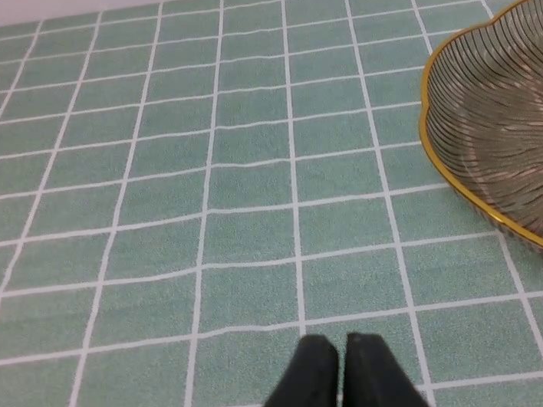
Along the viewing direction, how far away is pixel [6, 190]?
About 44.1 centimeters
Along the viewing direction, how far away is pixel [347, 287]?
About 33.5 centimeters
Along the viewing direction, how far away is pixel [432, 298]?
About 32.1 centimeters
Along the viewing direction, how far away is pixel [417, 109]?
About 43.9 centimeters
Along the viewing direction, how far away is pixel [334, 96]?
About 46.3 centimeters
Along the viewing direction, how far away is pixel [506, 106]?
About 41.2 centimeters
